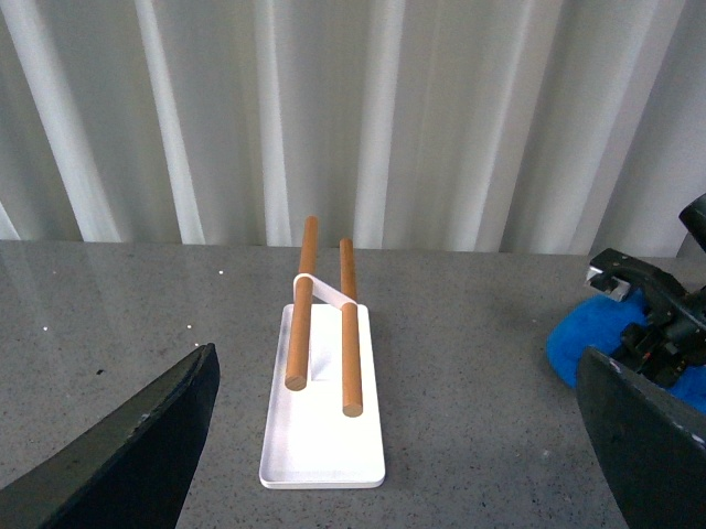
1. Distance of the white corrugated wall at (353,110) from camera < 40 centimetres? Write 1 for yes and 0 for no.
0
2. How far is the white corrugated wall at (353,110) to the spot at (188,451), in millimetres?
~605 millimetres
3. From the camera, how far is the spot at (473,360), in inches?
20.4 inches or so.
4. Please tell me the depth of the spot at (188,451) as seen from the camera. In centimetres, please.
Around 8.6 centimetres.
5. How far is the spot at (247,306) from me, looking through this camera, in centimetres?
Looks like 58.8 centimetres.
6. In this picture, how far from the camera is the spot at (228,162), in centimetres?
That's 67.7 centimetres.
